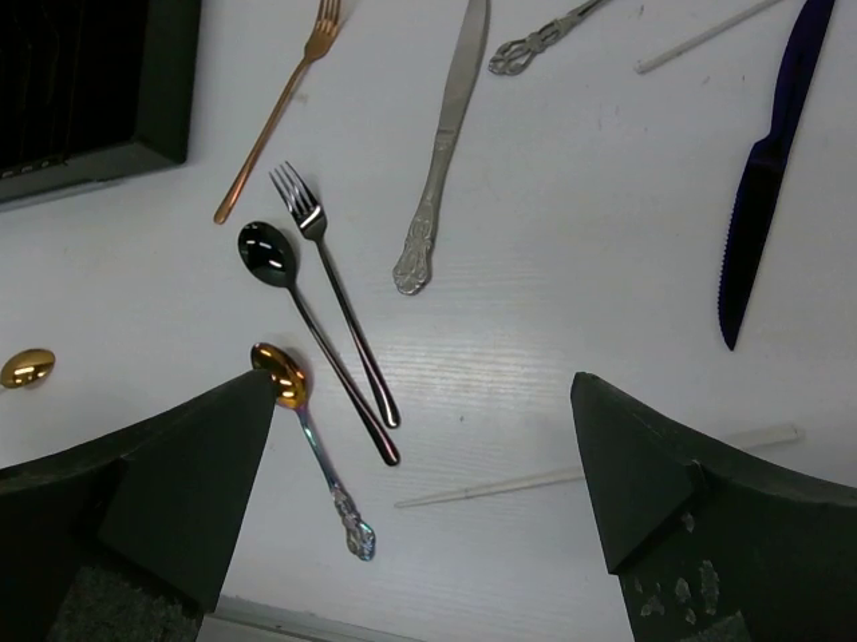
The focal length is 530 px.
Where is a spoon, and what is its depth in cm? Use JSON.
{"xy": [265, 357], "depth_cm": 36.6}
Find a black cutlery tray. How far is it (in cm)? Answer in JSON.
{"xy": [97, 72], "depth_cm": 46.5}
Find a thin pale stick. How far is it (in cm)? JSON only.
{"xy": [786, 434], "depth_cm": 26.7}
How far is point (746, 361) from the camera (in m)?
0.279
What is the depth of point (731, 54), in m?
0.306
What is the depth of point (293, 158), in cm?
41.2
